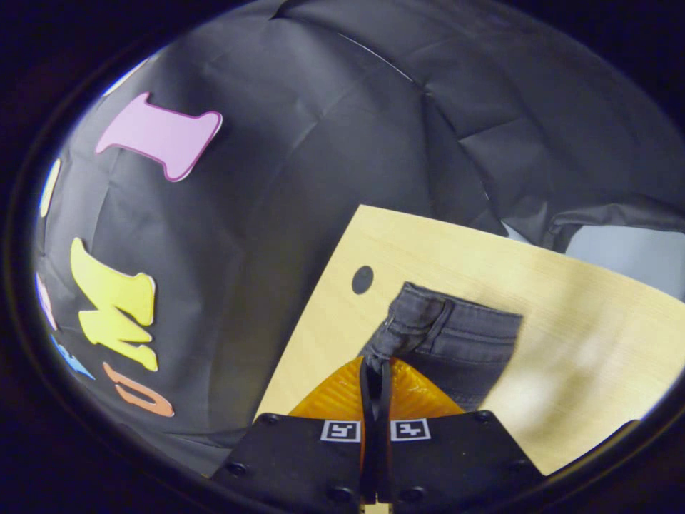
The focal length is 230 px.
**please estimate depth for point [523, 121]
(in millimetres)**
371 mm

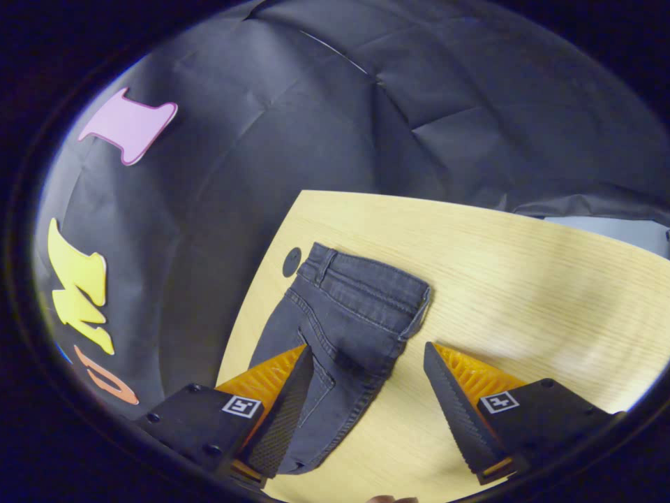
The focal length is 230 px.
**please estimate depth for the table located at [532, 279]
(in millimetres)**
97 mm

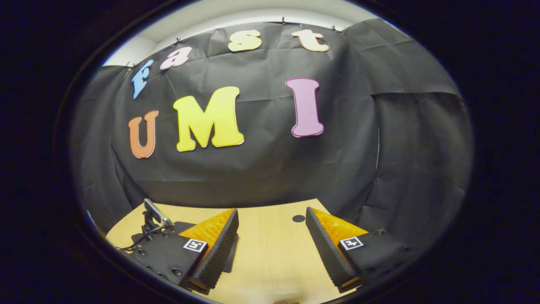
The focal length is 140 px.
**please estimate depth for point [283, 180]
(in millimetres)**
623 mm

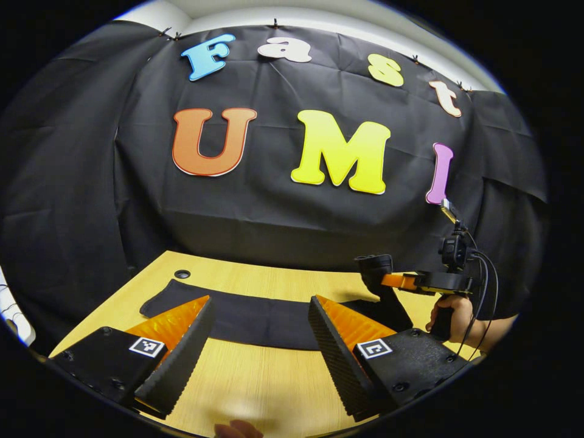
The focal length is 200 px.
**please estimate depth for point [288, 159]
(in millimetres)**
586 mm

